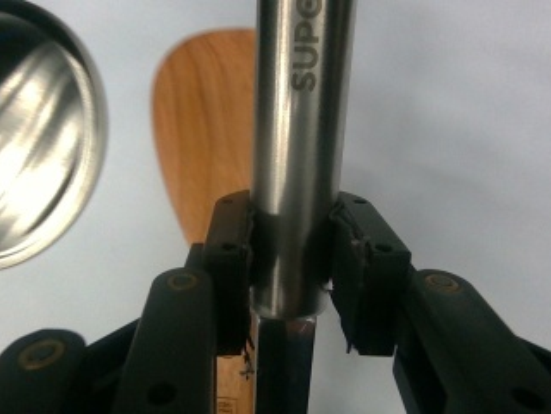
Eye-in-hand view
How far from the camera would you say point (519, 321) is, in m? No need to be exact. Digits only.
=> 0.17
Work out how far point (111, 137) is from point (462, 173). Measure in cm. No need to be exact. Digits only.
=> 17
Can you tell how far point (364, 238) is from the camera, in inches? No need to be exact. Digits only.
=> 3
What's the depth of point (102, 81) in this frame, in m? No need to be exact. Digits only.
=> 0.18
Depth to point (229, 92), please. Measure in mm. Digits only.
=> 169
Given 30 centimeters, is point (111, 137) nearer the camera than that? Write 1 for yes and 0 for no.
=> 1
